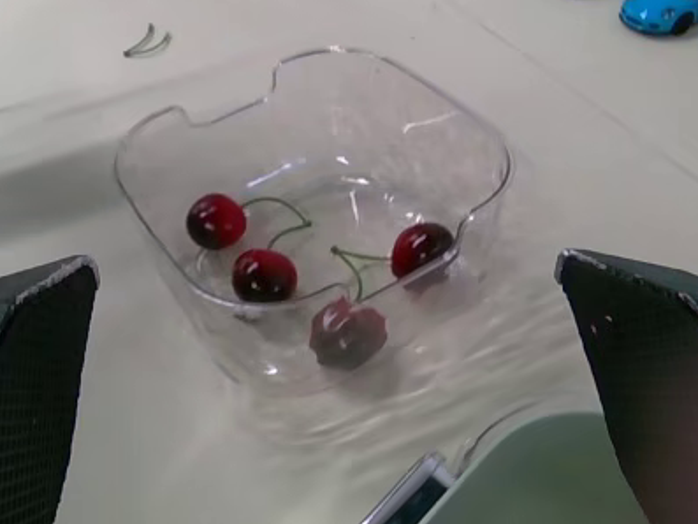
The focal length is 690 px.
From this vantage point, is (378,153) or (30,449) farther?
(378,153)

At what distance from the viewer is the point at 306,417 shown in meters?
0.298

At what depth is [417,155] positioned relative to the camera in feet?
1.338

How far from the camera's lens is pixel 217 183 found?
40.8 centimetres

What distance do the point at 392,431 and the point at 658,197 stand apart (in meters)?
0.193

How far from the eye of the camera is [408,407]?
29.8 cm

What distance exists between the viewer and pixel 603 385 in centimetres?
9.6

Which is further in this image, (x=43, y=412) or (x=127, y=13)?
(x=127, y=13)

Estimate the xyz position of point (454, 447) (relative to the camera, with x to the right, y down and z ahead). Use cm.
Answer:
(4.1, 7.4, 28.4)

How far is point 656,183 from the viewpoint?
0.380 m

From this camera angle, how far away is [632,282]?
3.55 inches

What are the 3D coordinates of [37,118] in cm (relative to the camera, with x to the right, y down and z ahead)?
(-23.0, -10.5, 48.0)

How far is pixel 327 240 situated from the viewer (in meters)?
0.367

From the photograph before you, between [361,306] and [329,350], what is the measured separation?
0.024 m

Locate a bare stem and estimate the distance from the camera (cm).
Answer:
(146,39), 54.3 cm

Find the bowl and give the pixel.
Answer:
(479, 159)

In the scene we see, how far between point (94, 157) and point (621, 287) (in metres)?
0.408

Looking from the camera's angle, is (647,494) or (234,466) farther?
(234,466)

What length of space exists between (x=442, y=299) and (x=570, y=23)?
0.277 meters
